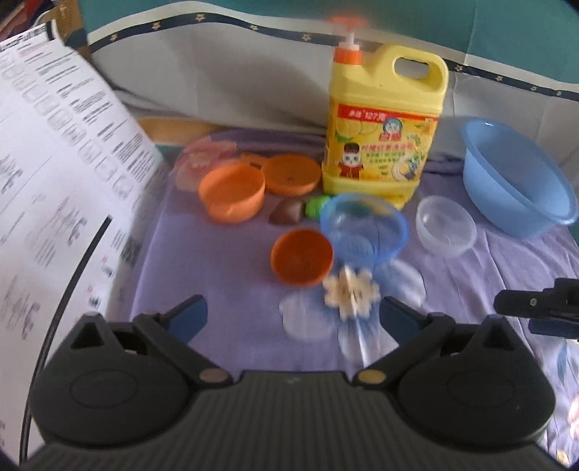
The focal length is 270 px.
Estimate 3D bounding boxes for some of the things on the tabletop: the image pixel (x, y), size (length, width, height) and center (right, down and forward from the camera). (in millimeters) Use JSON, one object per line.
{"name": "orange bowl", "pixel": [301, 257], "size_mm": [62, 59, 37], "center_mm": [13, 30, 292]}
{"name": "transparent blue bowl", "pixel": [362, 230], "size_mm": [105, 92, 41], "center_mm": [90, -6, 321]}

